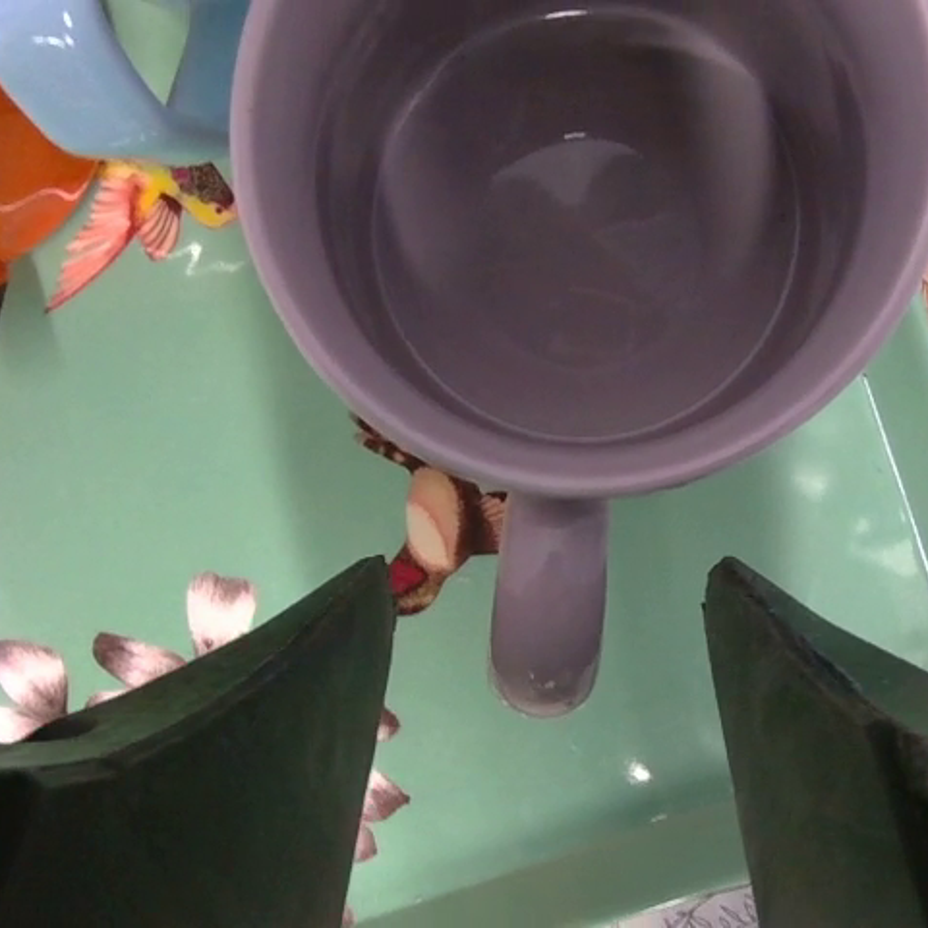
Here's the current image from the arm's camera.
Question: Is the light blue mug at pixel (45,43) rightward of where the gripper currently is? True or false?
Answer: false

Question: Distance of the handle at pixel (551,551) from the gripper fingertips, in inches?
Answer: 1.5

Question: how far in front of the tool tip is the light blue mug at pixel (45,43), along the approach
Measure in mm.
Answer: 12

